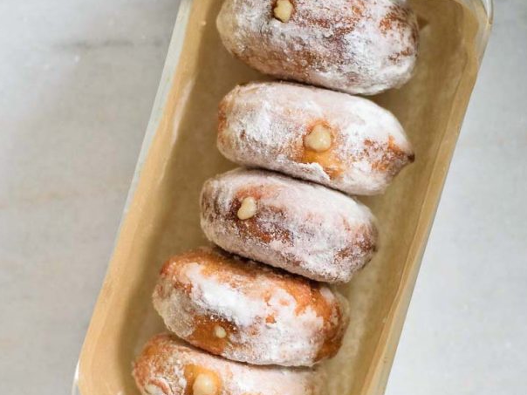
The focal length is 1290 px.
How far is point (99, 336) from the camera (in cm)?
59.1
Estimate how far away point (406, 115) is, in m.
0.605
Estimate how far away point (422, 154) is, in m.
0.600
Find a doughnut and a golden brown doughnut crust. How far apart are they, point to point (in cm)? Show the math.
Doughnut: at (319, 32), depth ≈ 55.8 cm
Golden brown doughnut crust: at (292, 124), depth ≈ 55.3 cm
Offset in the image plane ≈ 4.2 cm
Depth offset = 55.8 − 55.3 = 0.5 cm
Distance = √(offset in the image plane² + depth offset²) = √(4.2² + 0.5²) = 4.2 cm
